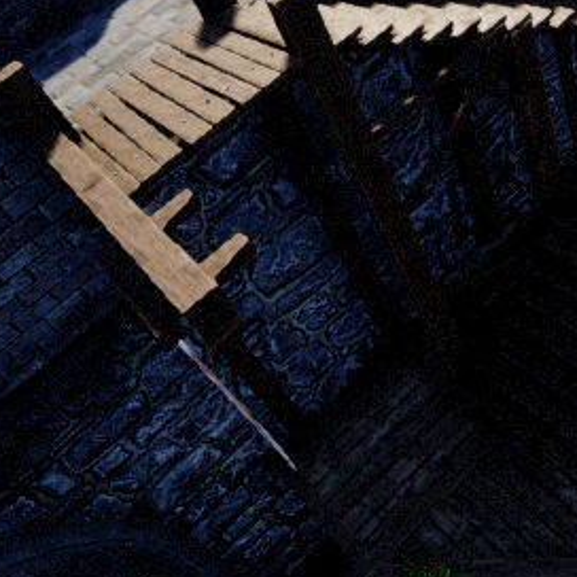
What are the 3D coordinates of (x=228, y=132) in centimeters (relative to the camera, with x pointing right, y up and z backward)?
(-67, 181, -780)

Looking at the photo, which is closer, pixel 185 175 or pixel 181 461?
pixel 185 175

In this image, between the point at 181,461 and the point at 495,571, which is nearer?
the point at 495,571

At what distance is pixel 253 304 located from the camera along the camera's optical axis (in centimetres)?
918

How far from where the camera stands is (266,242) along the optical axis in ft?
28.9

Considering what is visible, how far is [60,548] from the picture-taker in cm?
906

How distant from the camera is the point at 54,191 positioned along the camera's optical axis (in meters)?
6.61

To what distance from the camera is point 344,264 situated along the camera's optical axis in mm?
9694

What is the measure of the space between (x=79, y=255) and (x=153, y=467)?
3.80 metres

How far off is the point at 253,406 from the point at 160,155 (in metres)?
5.38

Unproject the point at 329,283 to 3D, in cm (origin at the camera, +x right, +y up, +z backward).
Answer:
(63, 10, -977)

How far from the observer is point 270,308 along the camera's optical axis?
938cm

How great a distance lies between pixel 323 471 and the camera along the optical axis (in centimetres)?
1026

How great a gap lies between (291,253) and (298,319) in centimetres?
110

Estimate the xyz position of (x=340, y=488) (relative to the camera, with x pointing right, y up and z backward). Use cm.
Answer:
(79, -288, -998)

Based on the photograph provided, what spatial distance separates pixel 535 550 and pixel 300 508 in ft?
15.0

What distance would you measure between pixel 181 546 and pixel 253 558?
1911mm

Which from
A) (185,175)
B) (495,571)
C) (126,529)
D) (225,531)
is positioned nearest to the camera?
(185,175)

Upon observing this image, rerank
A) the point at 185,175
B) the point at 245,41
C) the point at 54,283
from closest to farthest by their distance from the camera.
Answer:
the point at 245,41
the point at 54,283
the point at 185,175

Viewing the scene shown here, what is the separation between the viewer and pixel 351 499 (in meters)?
9.79

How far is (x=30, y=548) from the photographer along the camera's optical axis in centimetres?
890

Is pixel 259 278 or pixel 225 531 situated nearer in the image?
pixel 259 278

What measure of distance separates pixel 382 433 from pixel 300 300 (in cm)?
244
